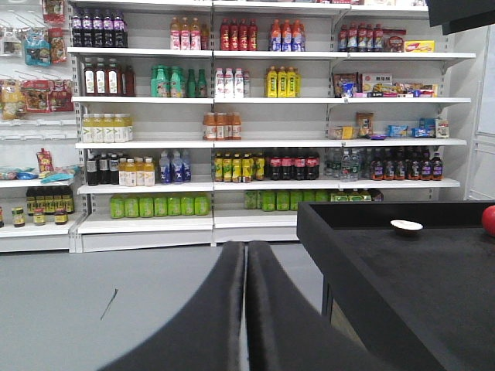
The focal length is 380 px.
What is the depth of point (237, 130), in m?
2.695
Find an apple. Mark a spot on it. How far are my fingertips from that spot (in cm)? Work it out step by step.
Where the fingertips would meet: pixel (245, 269), depth ~ 12.0 cm
Apple: pixel (489, 214), depth ~ 99.1 cm
Ahead = object depth - fingertip depth = 99.1 - 12.0 = 87.1 cm
Right of the fingertips ~ 62.7 cm
Down from the fingertips ~ 7.4 cm
Total distance = sqrt(ahead**2 + right**2 + down**2) = sqrt(87.1**2 + 62.7**2 + 7.4**2) = 107.6 cm
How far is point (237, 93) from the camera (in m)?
2.566
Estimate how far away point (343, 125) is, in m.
2.955
